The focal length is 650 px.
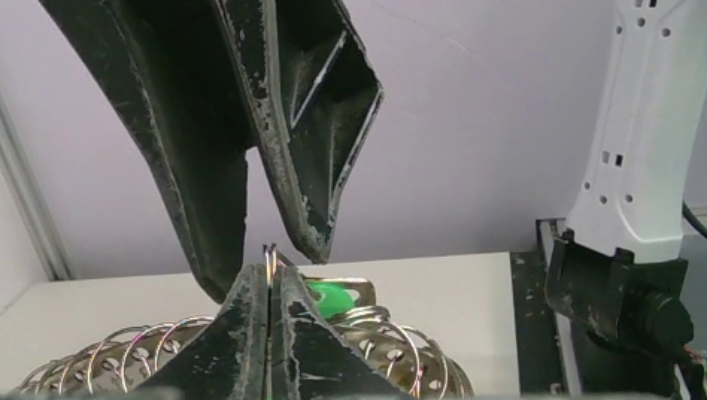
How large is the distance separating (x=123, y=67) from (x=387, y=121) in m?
0.645

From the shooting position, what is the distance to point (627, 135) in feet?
1.469

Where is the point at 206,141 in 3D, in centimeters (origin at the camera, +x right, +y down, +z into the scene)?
(-4.5, -1.8, 19.3)

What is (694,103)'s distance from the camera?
0.439m

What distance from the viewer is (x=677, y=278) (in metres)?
0.475

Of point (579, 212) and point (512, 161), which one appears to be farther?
point (512, 161)

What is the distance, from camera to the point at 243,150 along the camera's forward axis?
0.709ft

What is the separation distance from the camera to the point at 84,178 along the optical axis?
35.99 inches

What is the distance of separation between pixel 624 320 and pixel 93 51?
1.329 ft

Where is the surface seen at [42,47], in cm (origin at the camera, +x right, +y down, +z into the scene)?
(-42.4, -20.9, 83.5)

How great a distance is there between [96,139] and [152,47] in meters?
0.766

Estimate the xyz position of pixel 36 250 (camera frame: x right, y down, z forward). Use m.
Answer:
(-0.497, 0.078, 0.956)

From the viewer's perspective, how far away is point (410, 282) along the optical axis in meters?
0.767

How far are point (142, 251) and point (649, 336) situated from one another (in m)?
0.718

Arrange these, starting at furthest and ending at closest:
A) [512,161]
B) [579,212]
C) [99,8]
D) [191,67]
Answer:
[512,161]
[579,212]
[191,67]
[99,8]

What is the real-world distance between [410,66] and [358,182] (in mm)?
166

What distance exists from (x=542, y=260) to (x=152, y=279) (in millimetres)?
517

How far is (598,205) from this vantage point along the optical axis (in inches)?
18.49

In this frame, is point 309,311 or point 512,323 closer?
point 309,311

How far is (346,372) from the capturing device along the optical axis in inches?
3.42

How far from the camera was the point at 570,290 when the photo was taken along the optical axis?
0.491m

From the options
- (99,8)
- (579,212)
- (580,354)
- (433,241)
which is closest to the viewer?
(99,8)

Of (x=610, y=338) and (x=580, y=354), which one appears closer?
(x=610, y=338)
